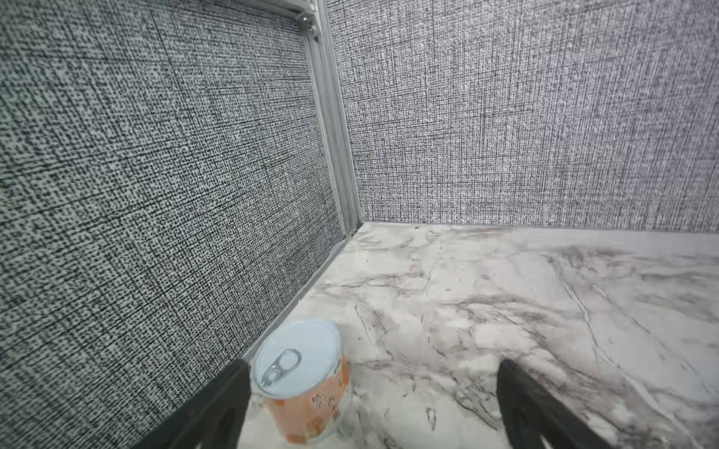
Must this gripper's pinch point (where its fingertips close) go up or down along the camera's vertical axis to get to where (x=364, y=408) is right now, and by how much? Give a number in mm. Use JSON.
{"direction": "down", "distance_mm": 101}

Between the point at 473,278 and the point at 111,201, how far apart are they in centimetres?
40.9

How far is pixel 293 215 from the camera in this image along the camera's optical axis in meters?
0.442

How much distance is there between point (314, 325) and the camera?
0.234 meters

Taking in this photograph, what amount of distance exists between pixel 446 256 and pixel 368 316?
0.528ft

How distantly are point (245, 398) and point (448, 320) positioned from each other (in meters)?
0.250

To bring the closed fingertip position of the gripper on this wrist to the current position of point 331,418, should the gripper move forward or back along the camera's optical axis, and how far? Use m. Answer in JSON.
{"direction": "forward", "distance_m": 0.114}

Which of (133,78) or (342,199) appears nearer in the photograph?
(133,78)

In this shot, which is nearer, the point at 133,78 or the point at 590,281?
the point at 133,78

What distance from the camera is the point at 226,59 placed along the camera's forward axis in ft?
1.050

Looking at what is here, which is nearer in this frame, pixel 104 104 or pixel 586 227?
pixel 104 104

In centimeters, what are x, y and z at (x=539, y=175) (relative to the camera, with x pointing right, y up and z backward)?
(30.2, 8.8, -44.1)

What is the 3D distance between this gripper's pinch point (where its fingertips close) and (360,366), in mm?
187

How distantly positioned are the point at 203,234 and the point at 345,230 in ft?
1.043

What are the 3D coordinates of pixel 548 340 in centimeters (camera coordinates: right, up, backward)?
(18.3, -10.5, -25.4)

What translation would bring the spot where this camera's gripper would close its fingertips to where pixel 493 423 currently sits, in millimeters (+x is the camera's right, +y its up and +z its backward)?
(41, -9, 13)

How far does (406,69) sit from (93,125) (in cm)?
42.9

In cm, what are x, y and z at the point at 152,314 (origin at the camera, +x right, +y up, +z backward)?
(-22.2, -8.2, -25.9)

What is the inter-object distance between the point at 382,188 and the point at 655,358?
44.9 centimetres

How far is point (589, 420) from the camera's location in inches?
7.61

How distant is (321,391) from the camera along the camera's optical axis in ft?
0.638

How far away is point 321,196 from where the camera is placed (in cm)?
51.0

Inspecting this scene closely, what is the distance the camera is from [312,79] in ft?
1.548

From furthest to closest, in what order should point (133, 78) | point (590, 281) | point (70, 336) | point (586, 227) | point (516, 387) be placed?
point (586, 227) > point (590, 281) > point (133, 78) > point (70, 336) > point (516, 387)

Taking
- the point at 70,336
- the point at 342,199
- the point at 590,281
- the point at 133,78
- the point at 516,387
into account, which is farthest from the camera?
the point at 342,199

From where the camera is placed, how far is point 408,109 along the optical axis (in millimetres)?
479

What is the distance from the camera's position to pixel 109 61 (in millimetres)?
222
